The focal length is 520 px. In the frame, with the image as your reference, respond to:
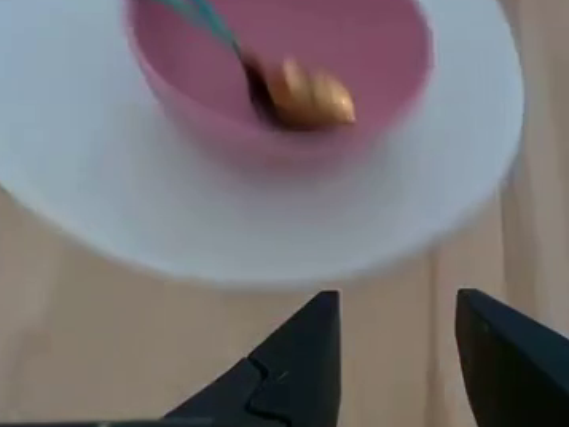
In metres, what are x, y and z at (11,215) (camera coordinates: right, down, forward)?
(-0.129, 0.001, 0.264)

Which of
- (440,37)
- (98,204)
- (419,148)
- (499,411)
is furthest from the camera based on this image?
(440,37)

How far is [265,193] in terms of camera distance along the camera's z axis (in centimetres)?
28.6

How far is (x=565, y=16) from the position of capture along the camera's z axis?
0.394 meters

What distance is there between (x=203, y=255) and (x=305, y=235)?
0.177 ft

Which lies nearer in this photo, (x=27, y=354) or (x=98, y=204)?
(x=27, y=354)

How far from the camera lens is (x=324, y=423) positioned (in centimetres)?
8.1

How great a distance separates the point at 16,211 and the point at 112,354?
3.37 inches

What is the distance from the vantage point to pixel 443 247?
0.289 m

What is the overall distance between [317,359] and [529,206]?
28.0 cm

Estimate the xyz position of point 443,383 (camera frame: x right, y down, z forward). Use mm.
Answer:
(82, 87, 256)

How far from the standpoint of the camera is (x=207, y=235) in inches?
10.68

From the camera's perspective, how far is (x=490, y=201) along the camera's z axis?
307 mm

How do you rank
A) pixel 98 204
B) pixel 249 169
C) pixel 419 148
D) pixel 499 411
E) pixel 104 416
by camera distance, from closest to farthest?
pixel 499 411
pixel 104 416
pixel 98 204
pixel 249 169
pixel 419 148

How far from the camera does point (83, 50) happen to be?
0.309 meters

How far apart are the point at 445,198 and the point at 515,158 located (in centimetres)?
6.6

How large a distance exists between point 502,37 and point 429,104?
9.7 cm

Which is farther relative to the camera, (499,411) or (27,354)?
(27,354)

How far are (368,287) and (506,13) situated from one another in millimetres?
258

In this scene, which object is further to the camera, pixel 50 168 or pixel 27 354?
pixel 50 168

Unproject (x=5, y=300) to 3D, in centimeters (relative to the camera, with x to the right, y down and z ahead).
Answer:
(-12.4, 3.9, 24.7)

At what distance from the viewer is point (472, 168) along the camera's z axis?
31.3 cm

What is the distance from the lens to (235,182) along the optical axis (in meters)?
0.287
